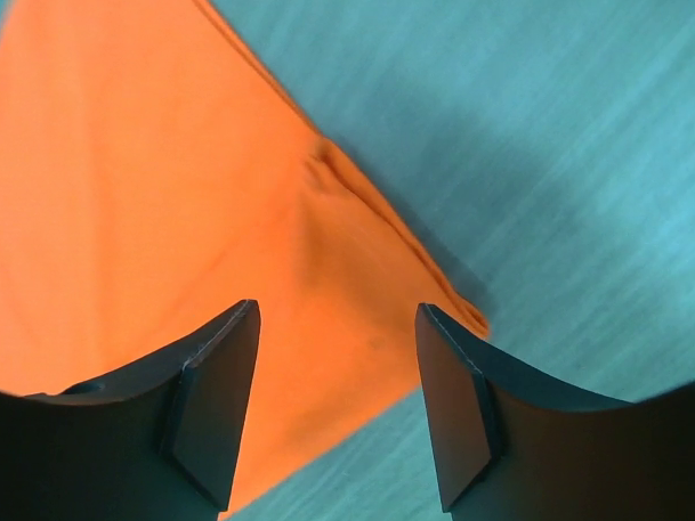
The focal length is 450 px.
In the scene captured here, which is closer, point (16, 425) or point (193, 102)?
point (16, 425)

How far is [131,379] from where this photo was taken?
81mm

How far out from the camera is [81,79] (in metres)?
0.266

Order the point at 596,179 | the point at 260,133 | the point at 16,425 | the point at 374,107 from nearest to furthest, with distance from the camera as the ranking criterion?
1. the point at 16,425
2. the point at 596,179
3. the point at 374,107
4. the point at 260,133

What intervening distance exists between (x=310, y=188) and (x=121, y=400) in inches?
6.52

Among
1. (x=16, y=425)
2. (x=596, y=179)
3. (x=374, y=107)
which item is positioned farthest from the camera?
(x=374, y=107)

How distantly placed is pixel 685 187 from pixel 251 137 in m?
0.187

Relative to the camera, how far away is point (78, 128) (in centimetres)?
27.5

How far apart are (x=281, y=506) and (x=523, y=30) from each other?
28.0cm

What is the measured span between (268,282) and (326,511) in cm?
13.9

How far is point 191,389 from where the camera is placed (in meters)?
0.084

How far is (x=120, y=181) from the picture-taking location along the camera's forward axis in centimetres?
27.0

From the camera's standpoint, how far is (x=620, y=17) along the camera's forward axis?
158 millimetres

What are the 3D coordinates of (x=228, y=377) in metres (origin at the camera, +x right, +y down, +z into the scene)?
(-0.030, 0.029, 0.112)

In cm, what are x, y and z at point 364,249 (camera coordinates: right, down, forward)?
(0.8, -0.5, 21.4)

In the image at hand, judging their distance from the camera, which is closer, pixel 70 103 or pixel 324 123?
pixel 324 123

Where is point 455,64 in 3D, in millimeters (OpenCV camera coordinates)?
(44, -80, 182)

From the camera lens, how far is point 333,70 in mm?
203

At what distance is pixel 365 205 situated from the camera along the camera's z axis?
20.8 centimetres

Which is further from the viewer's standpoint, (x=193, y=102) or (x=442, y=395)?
(x=193, y=102)

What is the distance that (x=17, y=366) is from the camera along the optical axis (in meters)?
0.354

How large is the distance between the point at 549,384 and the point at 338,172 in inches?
5.93
